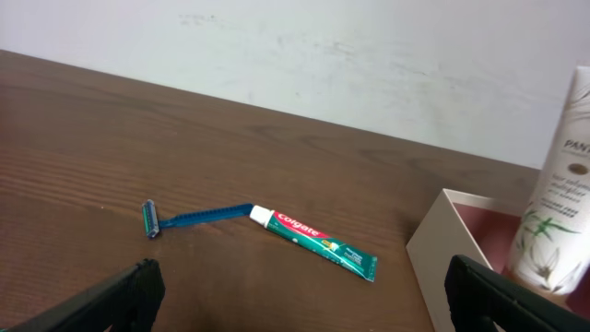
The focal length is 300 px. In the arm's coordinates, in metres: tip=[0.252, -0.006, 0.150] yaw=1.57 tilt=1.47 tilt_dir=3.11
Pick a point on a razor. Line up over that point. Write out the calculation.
Razor: at (199, 217)
Going straight down, the gripper lands: below the picture
Error right in the picture ≈ -0.066 m
Error up in the picture ≈ 0.180 m
Picture right, in the arm's axes = (cos(yaw), sin(yaw)) = (cos(1.57), sin(1.57)) = (0.001, 1.000)
Picture up, in the arm's axes = (-sin(yaw), cos(yaw)) = (-1.000, 0.001)
Move = error right × picture right + error up × picture up = -0.066 × (0.001, 1.000) + 0.180 × (-1.000, 0.001) = (-0.180, -0.066) m
Goal = tip + move = (0.252, -0.006) + (-0.180, -0.066) = (0.072, -0.072) m
Distance to move = √((-0.180)² + (-0.066)²) = 0.192 m
Lined up to begin with (within 0.02 m)? 0.192 ≥ 0.02, so no
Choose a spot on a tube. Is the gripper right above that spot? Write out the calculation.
Tube: at (316, 241)
Going straight down, the gripper lands: below the picture
Error right in the picture ≈ 0.059 m
Error up in the picture ≈ 0.163 m
Picture right, in the arm's axes = (cos(yaw), sin(yaw)) = (cos(1.57), sin(1.57)) = (0.001, 1.000)
Picture up, in the arm's axes = (-sin(yaw), cos(yaw)) = (-1.000, 0.001)
Move = error right × picture right + error up × picture up = 0.059 × (0.001, 1.000) + 0.163 × (-1.000, 0.001) = (-0.163, 0.059) m
Goal = tip + move = (0.252, -0.006) + (-0.163, 0.059) = (0.089, 0.053) m
Distance to move = √((-0.163)² + 0.059²) = 0.173 m
Lined up (within 0.02 m)? 0.173 ≥ 0.02, so no
